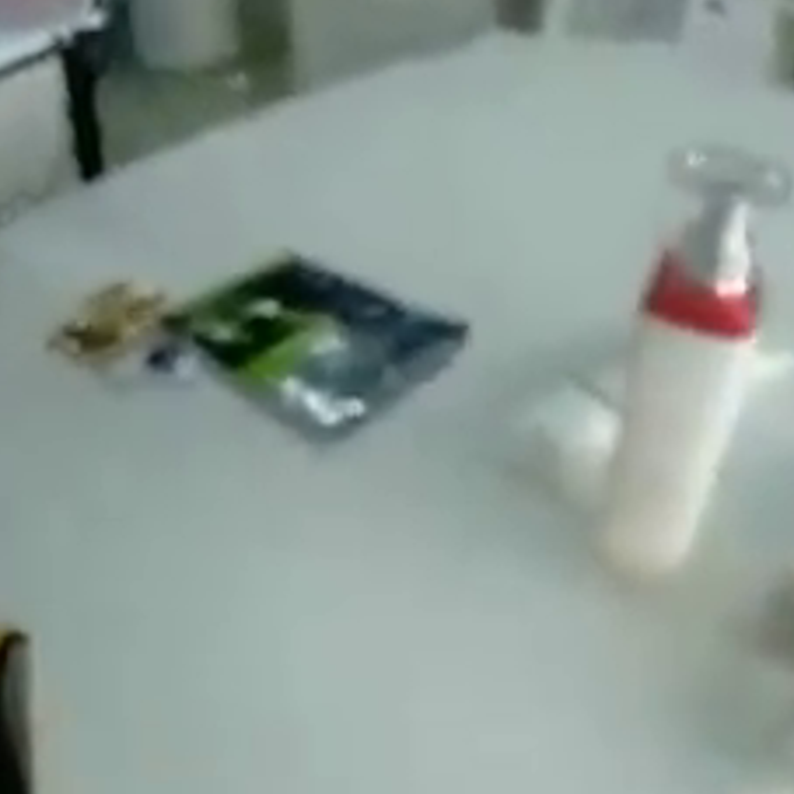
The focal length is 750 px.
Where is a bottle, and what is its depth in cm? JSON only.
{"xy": [697, 341], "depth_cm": 21.9}
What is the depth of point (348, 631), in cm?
25.6
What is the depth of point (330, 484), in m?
0.321
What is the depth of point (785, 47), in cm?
227.9
